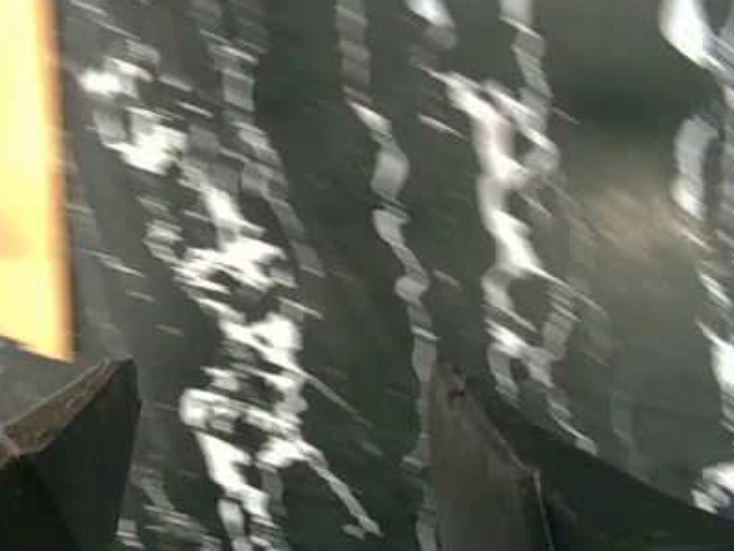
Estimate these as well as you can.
Question: Compared with the spot at <527, 117>, is the spot at <93, 540> farther from the camera?
Answer: no

Question: i need the depth for the spot at <527, 453>
Answer: 9.9 centimetres

Question: How far off is the spot at <248, 446> from whoever took this picture?
Answer: 32.9 centimetres

Question: How far does the camera sit from the spot at <217, 235>?
Answer: 29.5 centimetres

Question: Who's closer to the camera, the spot at <274, 246> or the spot at <561, 217>?
Answer: the spot at <561, 217>

